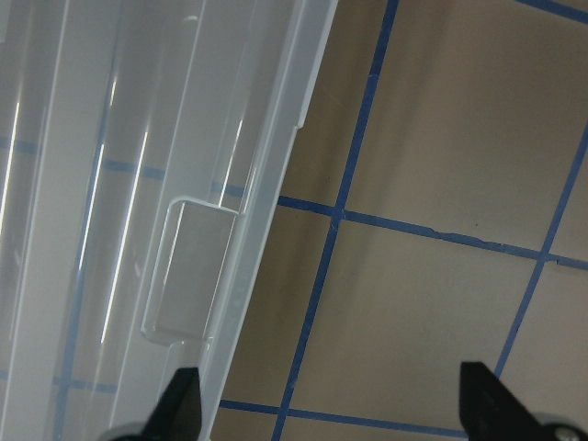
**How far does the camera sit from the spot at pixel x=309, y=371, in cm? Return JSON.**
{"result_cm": 47.8}

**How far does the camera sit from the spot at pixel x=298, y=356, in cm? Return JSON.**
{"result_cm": 47.2}

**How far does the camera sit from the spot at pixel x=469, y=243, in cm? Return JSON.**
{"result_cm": 45.9}

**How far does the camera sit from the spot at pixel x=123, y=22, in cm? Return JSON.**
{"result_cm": 36.7}

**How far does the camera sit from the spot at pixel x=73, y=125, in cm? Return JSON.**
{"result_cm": 38.5}

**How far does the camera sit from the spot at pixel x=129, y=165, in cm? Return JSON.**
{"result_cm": 39.9}

